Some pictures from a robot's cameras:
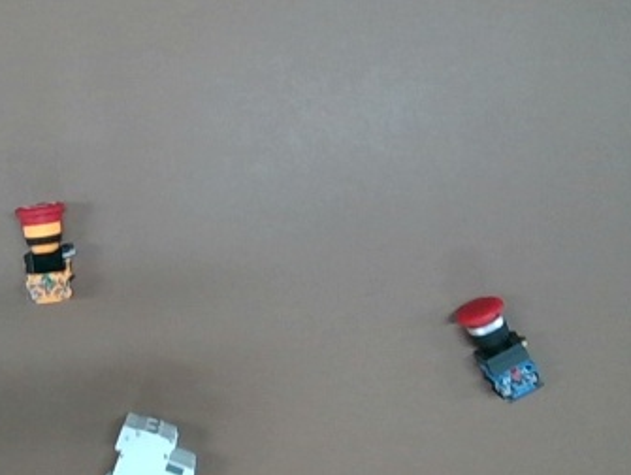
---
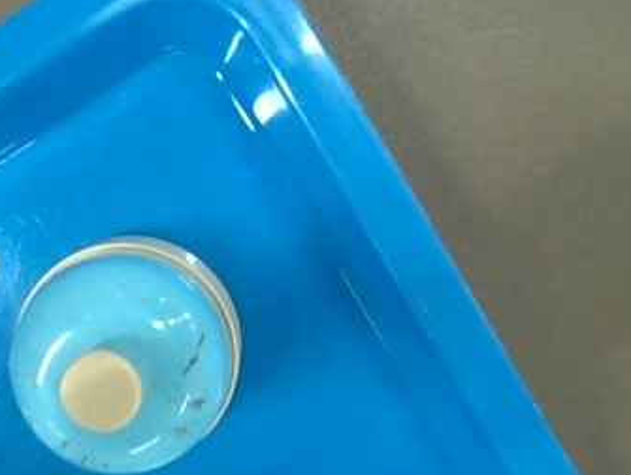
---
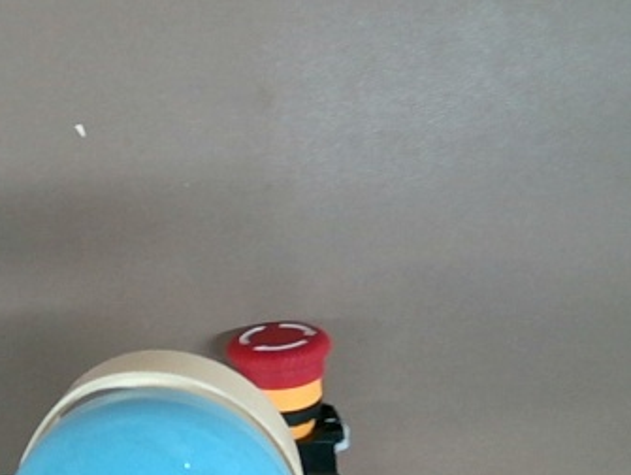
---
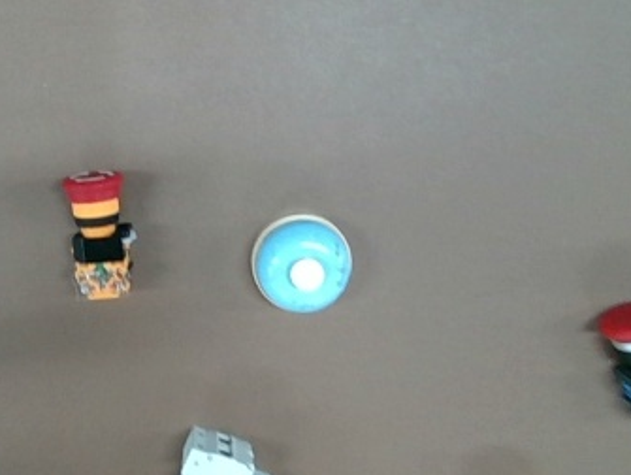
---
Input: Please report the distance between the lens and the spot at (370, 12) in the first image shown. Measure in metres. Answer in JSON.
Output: {"estimate_m": 0.589}
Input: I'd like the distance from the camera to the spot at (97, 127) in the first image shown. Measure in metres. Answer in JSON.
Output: {"estimate_m": 0.569}
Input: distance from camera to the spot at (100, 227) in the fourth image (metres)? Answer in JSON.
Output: {"estimate_m": 0.436}
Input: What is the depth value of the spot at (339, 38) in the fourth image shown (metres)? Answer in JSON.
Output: {"estimate_m": 0.462}
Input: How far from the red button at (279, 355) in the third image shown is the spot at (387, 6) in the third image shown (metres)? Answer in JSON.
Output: {"estimate_m": 0.137}
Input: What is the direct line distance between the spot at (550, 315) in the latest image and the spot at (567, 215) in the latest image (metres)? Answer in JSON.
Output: {"estimate_m": 0.068}
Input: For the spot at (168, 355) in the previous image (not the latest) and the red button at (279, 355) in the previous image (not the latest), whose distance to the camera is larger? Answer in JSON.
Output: {"estimate": "red button at (279, 355) in the previous image (not the latest)"}
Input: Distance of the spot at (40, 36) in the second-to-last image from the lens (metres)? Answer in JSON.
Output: {"estimate_m": 0.263}
